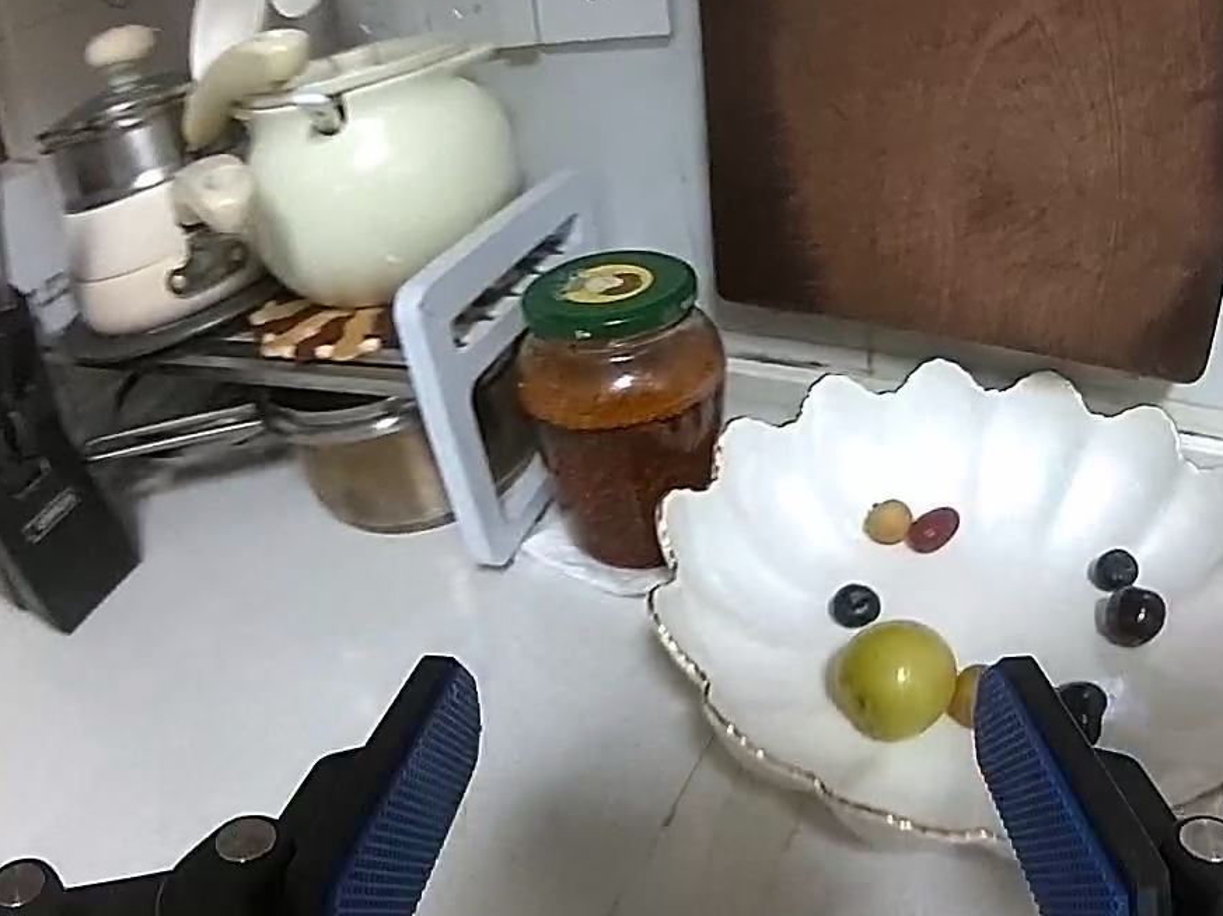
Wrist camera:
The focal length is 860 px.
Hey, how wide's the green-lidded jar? 9.4 cm
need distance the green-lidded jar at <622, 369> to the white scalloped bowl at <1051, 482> 23.5 cm
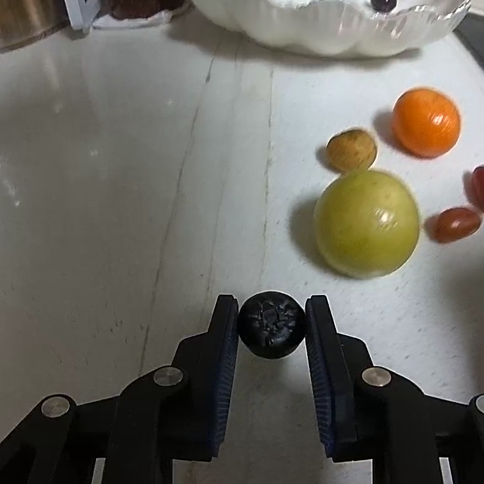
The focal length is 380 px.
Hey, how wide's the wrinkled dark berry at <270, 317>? 2.1 cm
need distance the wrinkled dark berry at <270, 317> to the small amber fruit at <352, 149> 12.0 cm
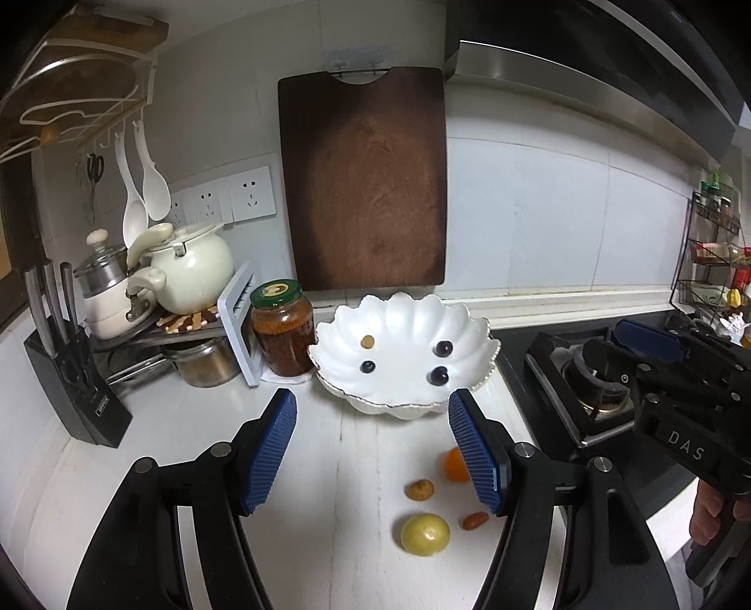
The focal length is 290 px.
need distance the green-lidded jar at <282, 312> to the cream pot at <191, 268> 16.2 cm
